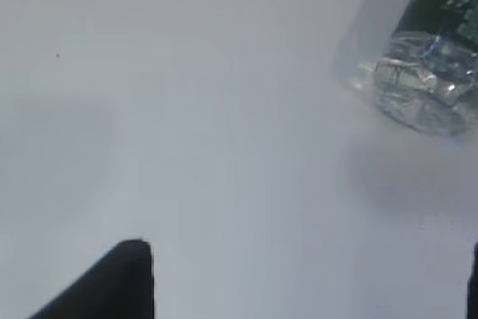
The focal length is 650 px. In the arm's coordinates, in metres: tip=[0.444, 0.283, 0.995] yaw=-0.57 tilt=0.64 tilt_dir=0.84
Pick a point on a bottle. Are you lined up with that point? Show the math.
Bottle: pixel (450, 45)
Where the gripper would land if it went straight down: (251, 286)
Error right in the picture ~ 0.087 m
Error up in the picture ~ 0.112 m
Picture right, in the arm's axes = (cos(yaw), sin(yaw)) = (cos(-0.57), sin(-0.57)) = (0.842, -0.540)
Picture up, in the arm's axes = (-sin(yaw), cos(yaw)) = (0.540, 0.842)
Move = error right * picture right + error up * picture up = 0.087 * (0.842, -0.540) + 0.112 * (0.540, 0.842) = (0.134, 0.047) m
New position = tip + move = (0.444, 0.283) + (0.134, 0.047) = (0.578, 0.330) m
Length of the move = sqrt(0.134**2 + 0.047**2) = 0.142 m
Lined up (within 0.02 m)? 0.142 >= 0.02, so no
